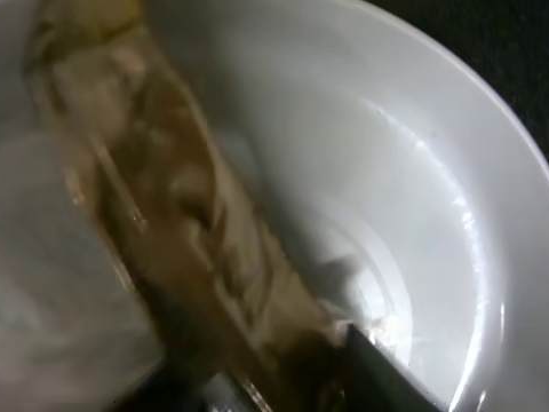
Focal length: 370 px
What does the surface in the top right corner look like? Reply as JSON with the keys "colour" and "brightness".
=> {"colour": "black", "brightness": "dark"}
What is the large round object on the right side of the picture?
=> It is a glossy white dish, like a plate or shallow bowl.
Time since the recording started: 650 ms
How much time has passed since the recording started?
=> 650 ms have passed since the recording started.
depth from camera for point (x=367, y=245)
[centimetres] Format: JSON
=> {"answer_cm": 10.1}
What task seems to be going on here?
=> The gripper seems to be handling something shiny and brown over a dish, though the blur makes the exact task unclear.
